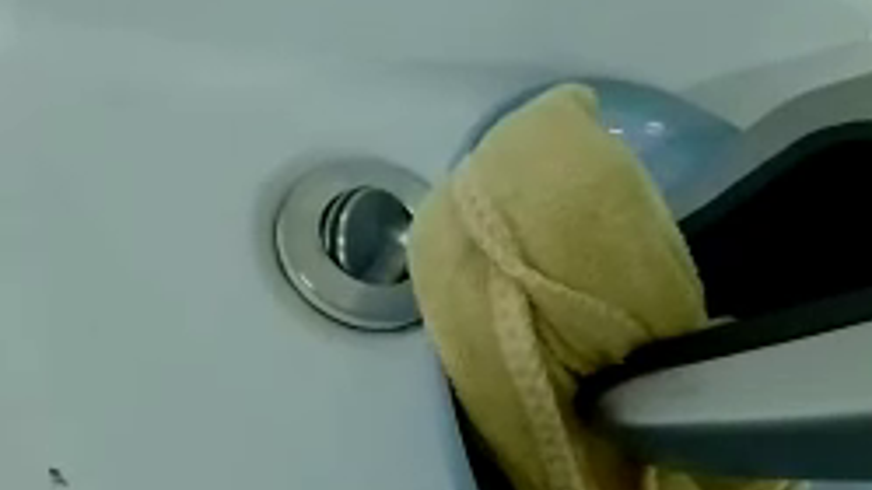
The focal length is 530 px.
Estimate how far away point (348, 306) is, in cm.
14.9
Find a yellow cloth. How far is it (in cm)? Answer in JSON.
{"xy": [548, 253], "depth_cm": 10.0}
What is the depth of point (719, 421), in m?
0.087
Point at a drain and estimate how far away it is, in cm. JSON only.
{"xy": [344, 222], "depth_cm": 15.8}
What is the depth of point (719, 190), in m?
0.121
